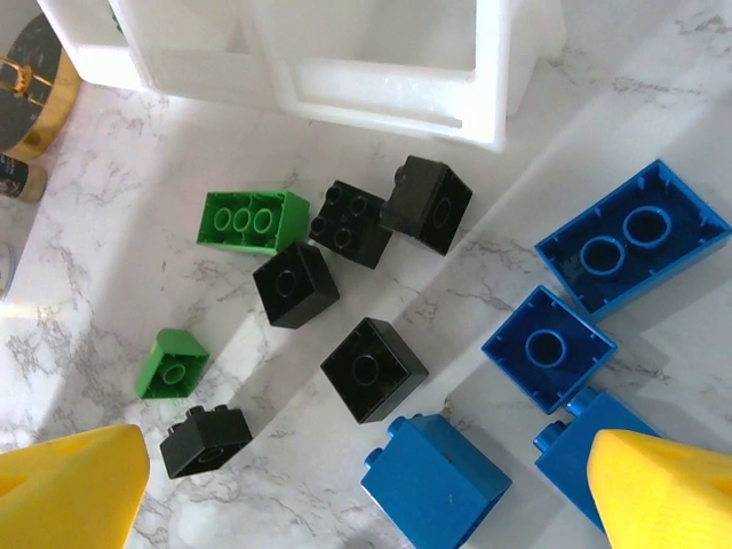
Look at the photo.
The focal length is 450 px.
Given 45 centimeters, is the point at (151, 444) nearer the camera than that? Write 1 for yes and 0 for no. 1
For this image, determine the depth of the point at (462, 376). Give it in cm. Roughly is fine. Approx. 19 centimeters
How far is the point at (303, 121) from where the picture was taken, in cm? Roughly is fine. Approx. 27 centimeters
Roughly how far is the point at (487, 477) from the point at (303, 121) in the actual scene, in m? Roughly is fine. Approx. 0.21 meters
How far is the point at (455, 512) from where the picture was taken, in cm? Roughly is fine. Approx. 15 centimeters
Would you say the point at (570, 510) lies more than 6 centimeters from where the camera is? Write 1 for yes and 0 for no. 1
